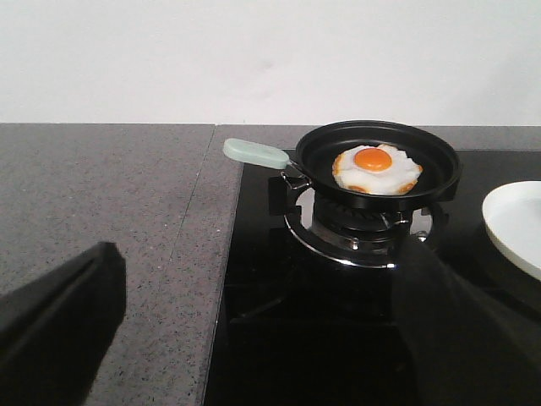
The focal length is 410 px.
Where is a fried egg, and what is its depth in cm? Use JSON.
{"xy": [380, 169], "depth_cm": 43.1}
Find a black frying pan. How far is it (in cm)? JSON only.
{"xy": [318, 148], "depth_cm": 48.5}
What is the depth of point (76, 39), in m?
0.64
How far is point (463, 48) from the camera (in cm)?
64.0
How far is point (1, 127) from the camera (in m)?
0.70
